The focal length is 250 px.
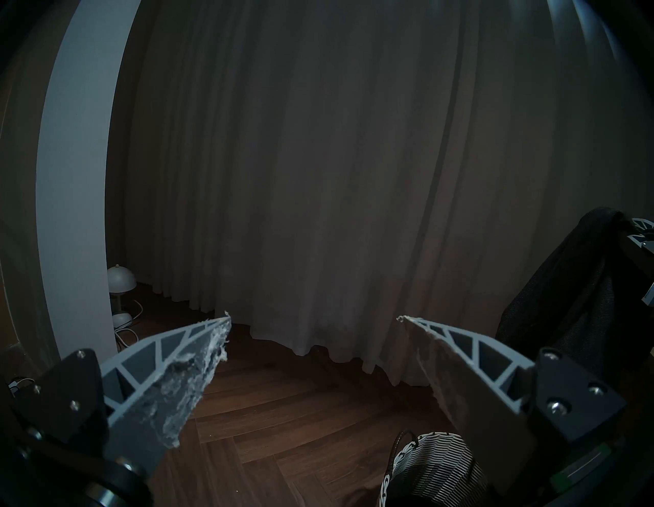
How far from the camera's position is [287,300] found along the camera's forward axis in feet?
4.092

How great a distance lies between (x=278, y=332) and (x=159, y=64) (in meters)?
1.652

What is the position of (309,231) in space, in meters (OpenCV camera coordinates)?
(-0.059, -0.095, 1.149)

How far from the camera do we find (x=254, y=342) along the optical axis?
4.141 ft

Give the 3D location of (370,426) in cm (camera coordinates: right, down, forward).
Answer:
(19.0, 68.1, 90.1)

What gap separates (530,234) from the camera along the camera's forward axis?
925 mm

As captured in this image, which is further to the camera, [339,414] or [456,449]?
[339,414]

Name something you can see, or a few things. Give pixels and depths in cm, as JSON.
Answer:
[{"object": "woven laundry hamper", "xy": [434, 464], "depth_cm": 53.3}]

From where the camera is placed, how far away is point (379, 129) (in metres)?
1.011

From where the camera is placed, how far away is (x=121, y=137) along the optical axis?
126.3cm

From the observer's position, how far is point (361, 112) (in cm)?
101.5

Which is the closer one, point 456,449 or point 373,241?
point 456,449

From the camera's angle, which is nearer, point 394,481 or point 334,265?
point 394,481

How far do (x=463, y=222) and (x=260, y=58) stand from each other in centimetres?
116.4

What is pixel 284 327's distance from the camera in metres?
1.281

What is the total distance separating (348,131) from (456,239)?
64.2 cm

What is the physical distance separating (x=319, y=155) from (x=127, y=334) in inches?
48.51

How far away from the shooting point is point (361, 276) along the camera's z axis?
1.134 meters
